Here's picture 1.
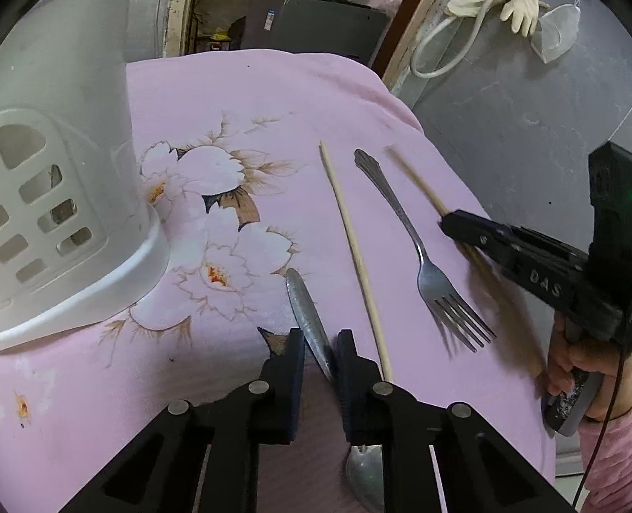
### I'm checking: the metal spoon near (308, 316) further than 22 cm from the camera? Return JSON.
{"estimate": false}

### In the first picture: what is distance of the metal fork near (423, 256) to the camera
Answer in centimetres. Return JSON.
{"estimate_cm": 16.5}

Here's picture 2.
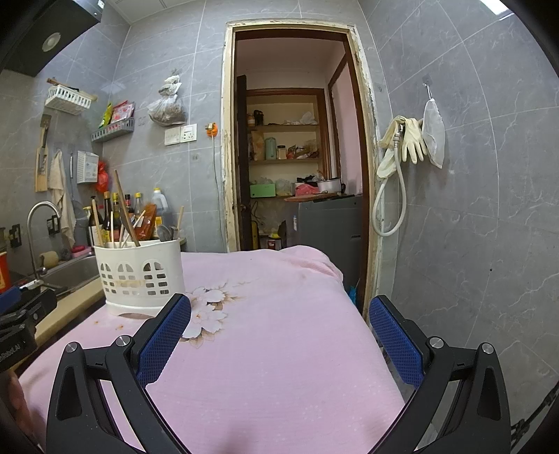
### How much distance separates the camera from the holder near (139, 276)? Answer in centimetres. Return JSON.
{"estimate_cm": 28.7}

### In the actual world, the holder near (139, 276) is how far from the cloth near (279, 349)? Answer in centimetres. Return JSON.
{"estimate_cm": 23.9}

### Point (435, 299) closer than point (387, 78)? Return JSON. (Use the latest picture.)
{"estimate": true}

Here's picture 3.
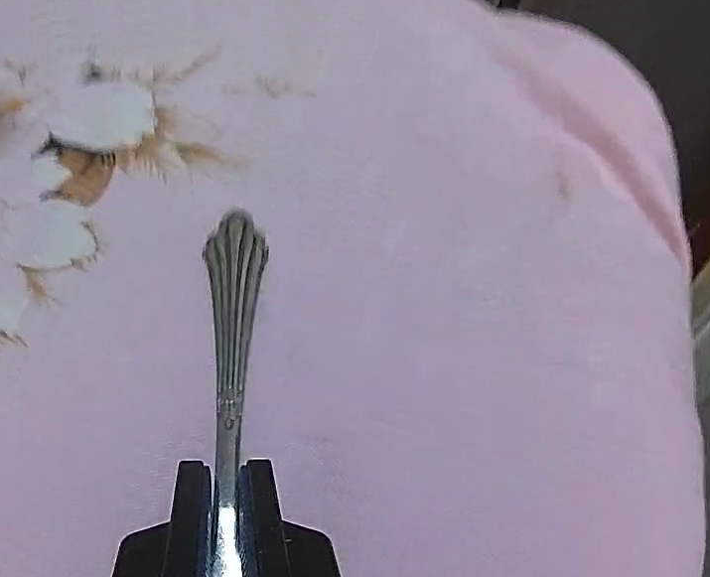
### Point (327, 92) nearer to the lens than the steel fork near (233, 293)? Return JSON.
{"estimate": false}

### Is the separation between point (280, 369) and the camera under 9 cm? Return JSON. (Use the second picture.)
{"estimate": false}

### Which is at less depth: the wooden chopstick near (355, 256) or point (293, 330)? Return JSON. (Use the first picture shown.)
{"estimate": "point (293, 330)"}

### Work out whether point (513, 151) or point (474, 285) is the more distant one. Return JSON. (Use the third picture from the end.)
{"estimate": "point (513, 151)"}

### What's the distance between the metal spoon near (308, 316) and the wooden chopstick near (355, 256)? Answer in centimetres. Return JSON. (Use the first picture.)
{"estimate_cm": 4.8}

